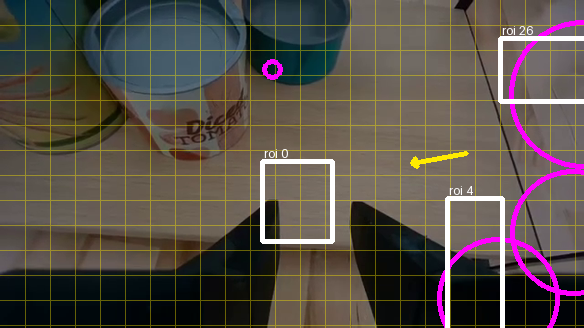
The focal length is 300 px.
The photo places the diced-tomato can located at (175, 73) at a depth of 4.9 inches.
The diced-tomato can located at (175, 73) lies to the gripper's left.
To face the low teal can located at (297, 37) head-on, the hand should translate 0.3 inches to the left and 2.7 inches up.
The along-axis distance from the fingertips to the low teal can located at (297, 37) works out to 3.7 inches.
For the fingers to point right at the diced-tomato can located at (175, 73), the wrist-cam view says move up.
